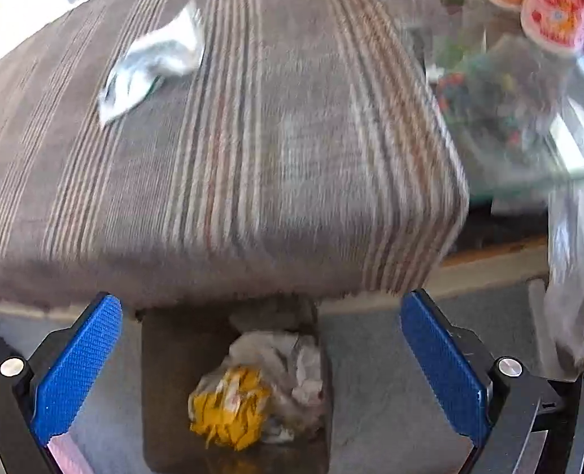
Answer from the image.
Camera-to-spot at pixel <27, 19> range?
73.1 centimeters.

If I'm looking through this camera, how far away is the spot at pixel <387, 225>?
17.9 centimeters.

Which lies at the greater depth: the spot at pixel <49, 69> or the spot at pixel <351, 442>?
The spot at pixel <351, 442>.

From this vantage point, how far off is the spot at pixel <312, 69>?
22.0 centimeters.

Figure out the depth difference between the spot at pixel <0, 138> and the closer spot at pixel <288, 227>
13.9 centimeters.

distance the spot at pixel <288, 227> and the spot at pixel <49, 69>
43.9 centimeters.

